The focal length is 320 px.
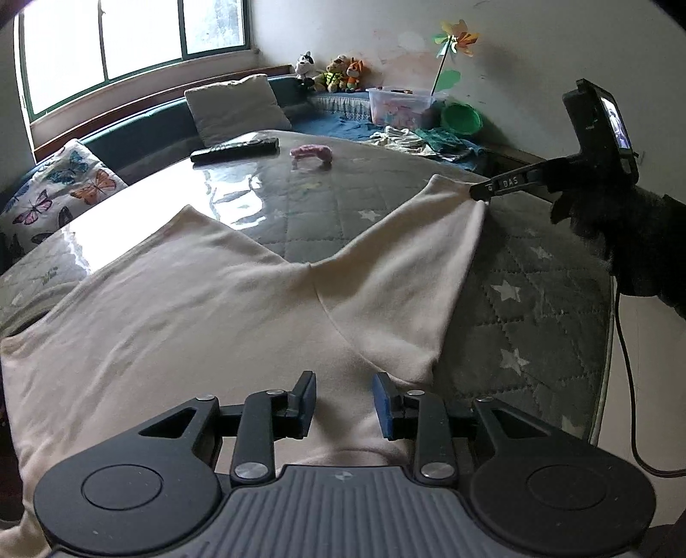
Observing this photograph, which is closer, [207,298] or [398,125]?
[207,298]

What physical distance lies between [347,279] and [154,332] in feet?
0.495

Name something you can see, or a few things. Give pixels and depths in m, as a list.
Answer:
- remote (235,149): 0.500 m
- table (536,301): 0.229 m
- cream trousers (240,309): 0.218 m

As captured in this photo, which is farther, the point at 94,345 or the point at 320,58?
the point at 320,58

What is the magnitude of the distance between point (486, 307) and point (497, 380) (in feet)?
0.212

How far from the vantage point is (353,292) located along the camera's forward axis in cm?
22.8

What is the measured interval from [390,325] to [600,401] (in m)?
0.161

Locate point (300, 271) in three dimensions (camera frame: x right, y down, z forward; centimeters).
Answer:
(-3.3, -2.3, 23.5)

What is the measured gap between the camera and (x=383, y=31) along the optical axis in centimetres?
151.8

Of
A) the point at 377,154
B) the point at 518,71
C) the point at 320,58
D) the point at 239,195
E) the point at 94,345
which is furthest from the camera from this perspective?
the point at 320,58

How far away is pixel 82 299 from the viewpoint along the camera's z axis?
0.777 feet

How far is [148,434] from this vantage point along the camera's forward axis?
0.070 metres

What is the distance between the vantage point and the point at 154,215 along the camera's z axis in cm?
35.7

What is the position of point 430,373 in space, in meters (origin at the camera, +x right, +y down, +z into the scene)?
(0.049, 0.041, 0.177)

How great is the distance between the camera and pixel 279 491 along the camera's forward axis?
0.054m

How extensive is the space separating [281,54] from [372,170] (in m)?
2.626

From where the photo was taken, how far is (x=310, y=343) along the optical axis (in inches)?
7.68

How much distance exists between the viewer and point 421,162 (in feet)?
1.462
